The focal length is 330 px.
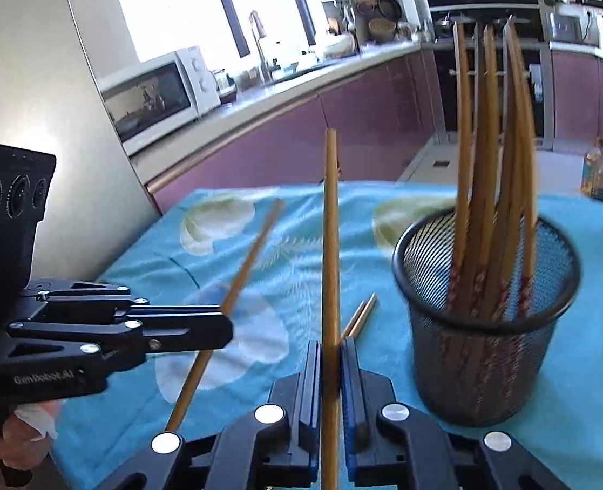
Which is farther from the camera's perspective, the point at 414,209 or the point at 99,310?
the point at 414,209

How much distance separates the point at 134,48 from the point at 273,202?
1.174m

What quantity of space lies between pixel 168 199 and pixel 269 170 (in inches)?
13.94

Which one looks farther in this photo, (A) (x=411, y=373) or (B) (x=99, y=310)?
(A) (x=411, y=373)

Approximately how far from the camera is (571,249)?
114 mm

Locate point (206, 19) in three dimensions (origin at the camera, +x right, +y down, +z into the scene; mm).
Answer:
(-525, -1205, 1415)

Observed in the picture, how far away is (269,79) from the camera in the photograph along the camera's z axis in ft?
5.089

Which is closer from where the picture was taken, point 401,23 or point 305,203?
point 305,203

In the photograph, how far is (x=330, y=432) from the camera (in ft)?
0.322

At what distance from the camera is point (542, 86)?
155.1cm

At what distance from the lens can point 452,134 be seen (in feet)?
7.175

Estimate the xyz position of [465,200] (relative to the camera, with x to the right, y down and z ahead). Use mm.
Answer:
(83, -24, 154)

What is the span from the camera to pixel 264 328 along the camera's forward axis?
272 millimetres

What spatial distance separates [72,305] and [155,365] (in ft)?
0.483

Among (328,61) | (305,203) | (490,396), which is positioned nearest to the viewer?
(490,396)

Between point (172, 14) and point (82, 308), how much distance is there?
5.556ft

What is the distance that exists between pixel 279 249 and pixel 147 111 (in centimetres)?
76.4

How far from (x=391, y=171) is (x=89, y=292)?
5.635ft

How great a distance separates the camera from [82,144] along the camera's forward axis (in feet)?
1.520

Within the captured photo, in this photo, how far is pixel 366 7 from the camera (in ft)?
7.099

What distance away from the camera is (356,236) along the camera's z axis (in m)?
0.332

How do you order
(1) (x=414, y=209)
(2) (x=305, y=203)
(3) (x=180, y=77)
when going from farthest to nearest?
(3) (x=180, y=77)
(2) (x=305, y=203)
(1) (x=414, y=209)

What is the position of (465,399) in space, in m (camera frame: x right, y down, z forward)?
(0.083, 0.078, 0.140)
